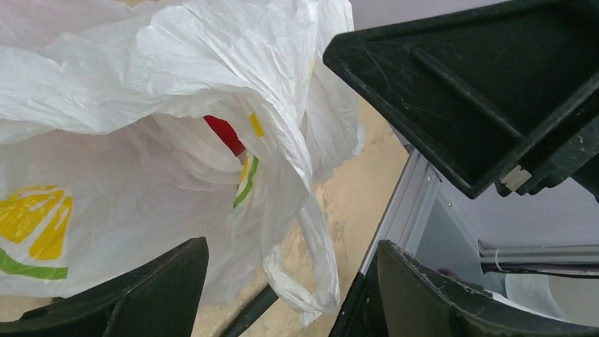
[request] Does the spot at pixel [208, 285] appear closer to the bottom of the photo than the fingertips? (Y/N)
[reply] Y
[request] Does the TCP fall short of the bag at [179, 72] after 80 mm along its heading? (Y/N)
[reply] N
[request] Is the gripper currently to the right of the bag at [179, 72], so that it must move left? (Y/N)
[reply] Y
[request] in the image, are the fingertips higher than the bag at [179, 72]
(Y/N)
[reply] N
